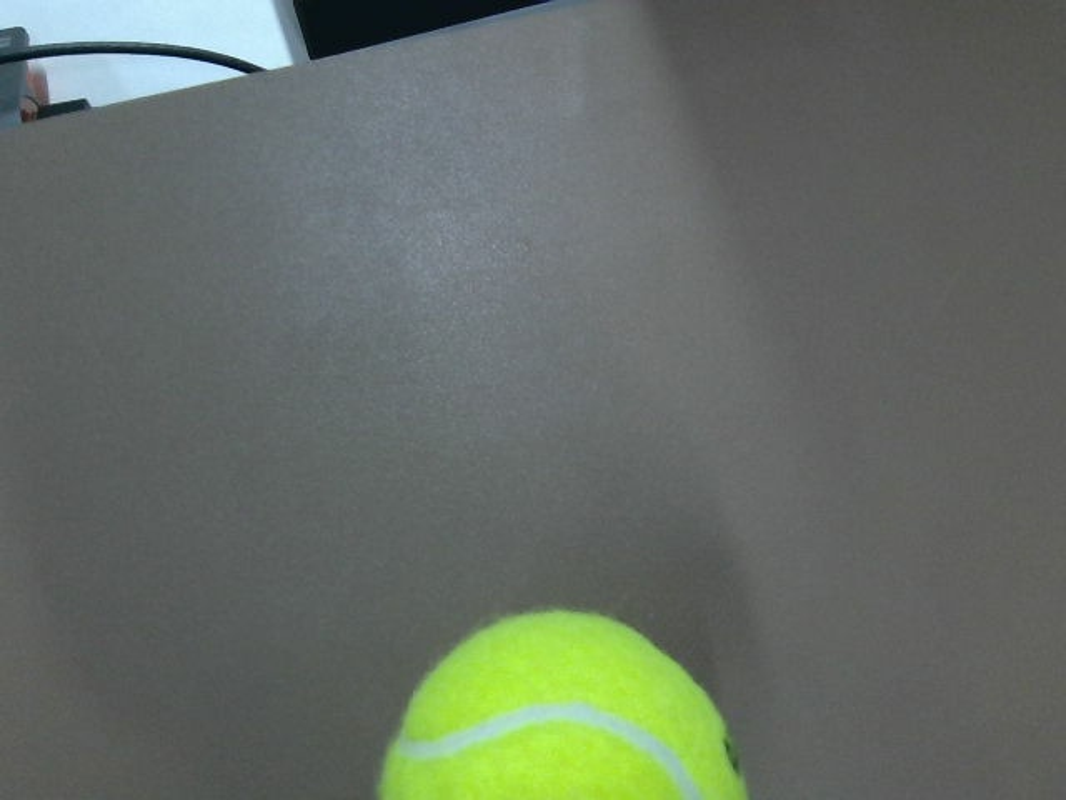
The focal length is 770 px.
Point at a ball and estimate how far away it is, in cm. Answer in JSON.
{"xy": [557, 704], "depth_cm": 12.9}
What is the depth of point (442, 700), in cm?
13.7
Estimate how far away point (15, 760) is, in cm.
17.2
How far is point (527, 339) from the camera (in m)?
0.20
